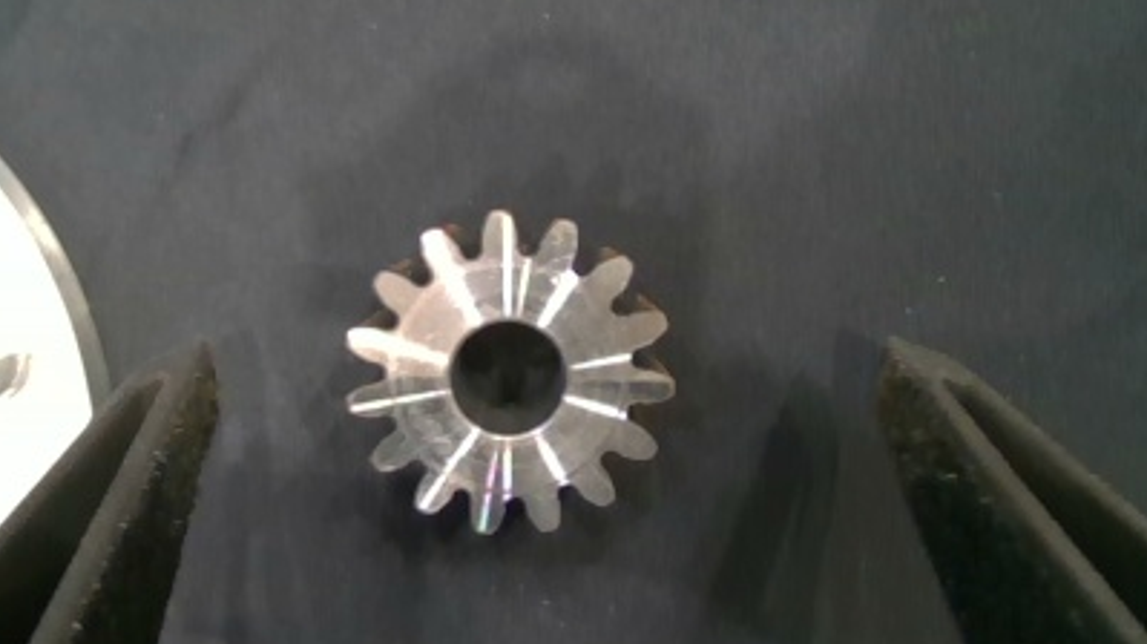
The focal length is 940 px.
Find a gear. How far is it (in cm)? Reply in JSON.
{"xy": [513, 383], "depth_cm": 14.0}
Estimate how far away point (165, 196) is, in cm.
14.3
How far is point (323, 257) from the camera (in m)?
0.144
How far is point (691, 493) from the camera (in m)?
0.147
